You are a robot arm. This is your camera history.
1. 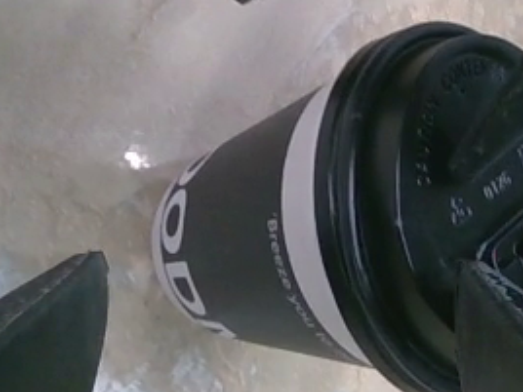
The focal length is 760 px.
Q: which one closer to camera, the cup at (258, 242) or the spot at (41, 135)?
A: The cup at (258, 242) is in front.
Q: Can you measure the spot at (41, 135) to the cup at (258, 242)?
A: I'd say 94 millimeters.
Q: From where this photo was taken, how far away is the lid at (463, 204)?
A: Somewhere near 161 millimeters.
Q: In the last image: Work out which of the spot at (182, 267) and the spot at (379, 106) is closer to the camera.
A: The spot at (379, 106) is closest.
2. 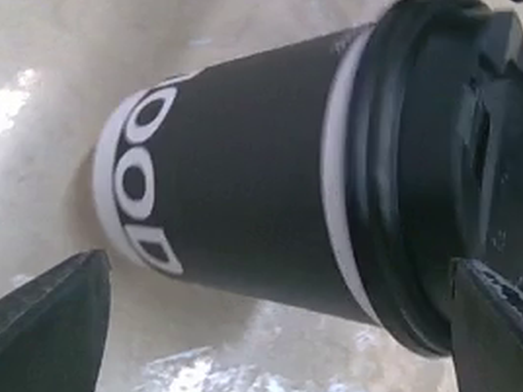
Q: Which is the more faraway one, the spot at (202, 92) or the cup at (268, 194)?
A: My answer is the spot at (202, 92).
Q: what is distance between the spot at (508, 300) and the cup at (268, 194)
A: Approximately 75 millimeters.
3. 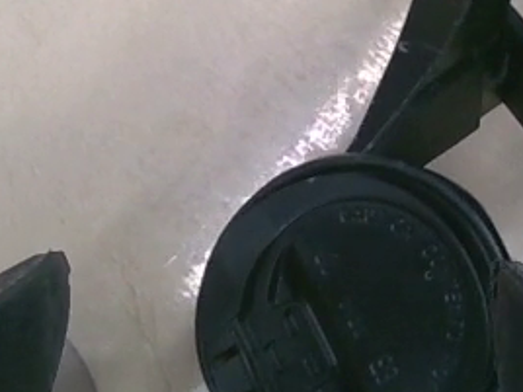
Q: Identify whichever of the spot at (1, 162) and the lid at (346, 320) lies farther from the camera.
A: The more distant is the spot at (1, 162).
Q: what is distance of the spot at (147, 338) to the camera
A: 313 millimeters.
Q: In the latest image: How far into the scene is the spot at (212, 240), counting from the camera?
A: Estimated at 320 millimeters.
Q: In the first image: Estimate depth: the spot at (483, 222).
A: Estimated at 164 millimeters.
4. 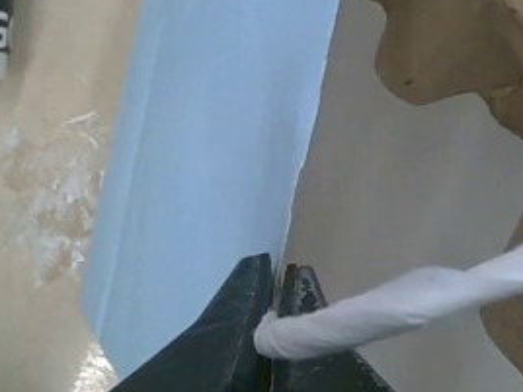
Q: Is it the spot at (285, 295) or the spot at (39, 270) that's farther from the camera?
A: The spot at (39, 270) sits farther back.
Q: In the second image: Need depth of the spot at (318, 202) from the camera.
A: The depth is 167 millimeters.
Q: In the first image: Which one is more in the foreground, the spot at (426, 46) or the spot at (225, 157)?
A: Should be the spot at (426, 46).
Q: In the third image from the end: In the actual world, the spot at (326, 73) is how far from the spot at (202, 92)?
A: ~47 millimeters
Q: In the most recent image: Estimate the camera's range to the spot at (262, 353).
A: It's roughly 100 millimeters from the lens.
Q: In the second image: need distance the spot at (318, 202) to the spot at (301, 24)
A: It's about 162 millimeters.
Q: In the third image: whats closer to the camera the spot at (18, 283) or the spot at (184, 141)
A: The nearer one is the spot at (18, 283).
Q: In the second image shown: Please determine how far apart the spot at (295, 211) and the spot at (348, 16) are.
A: ~173 millimeters
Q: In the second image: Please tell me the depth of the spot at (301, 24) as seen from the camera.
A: Around 312 millimeters.
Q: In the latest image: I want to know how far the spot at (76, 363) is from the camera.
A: 434 millimeters, roughly.
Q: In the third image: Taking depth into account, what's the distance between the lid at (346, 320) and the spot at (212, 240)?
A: That's roughly 130 millimeters.
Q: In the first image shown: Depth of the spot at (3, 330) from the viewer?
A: 106 millimeters from the camera.
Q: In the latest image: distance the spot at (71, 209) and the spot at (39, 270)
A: approx 37 millimeters
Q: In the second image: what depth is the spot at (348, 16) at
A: 324 millimeters, roughly.
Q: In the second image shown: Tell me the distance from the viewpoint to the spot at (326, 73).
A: I'd say 172 millimeters.
